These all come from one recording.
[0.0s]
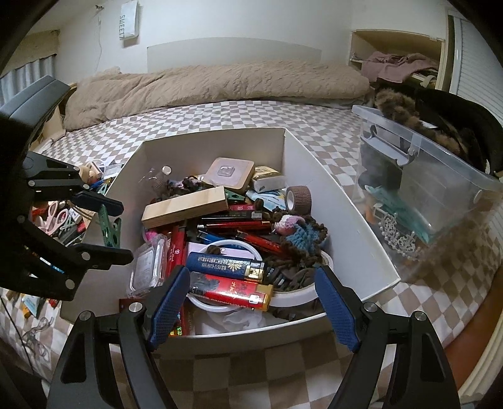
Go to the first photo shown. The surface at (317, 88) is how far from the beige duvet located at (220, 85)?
About 0.491 m

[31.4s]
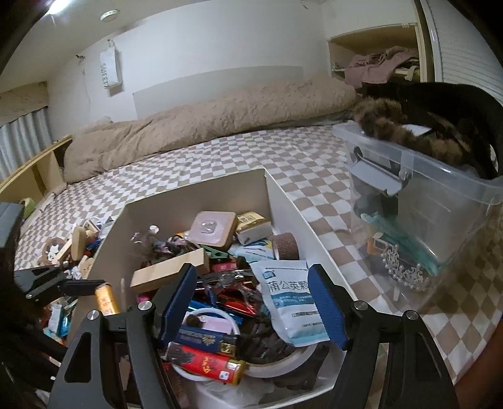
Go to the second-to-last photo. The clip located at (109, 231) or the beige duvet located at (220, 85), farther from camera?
The beige duvet

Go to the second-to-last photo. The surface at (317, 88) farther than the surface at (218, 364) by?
About 0.650 m

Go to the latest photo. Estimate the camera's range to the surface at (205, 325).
About 0.173 m

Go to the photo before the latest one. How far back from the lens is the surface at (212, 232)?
About 0.233 m

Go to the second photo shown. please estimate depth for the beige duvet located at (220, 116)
About 0.853 m

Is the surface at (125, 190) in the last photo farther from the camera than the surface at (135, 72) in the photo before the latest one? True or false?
False

